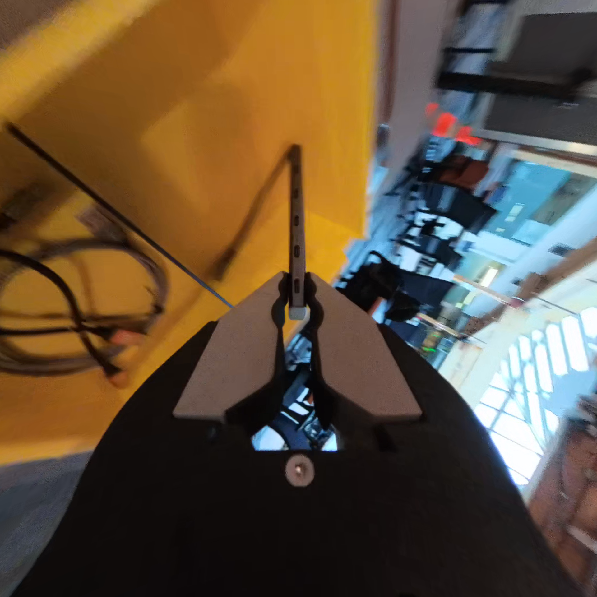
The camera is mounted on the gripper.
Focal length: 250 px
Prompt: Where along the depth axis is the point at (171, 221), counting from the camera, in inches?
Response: Around 7.7 in.

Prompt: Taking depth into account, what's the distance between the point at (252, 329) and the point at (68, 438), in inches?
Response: My estimate is 7.1 in.

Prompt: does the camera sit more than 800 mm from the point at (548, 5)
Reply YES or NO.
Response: NO.

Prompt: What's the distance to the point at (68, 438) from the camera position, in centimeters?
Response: Somewhere near 16.9 cm.

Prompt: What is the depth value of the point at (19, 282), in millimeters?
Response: About 144 mm from the camera.

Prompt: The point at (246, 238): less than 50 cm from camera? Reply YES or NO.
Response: YES.

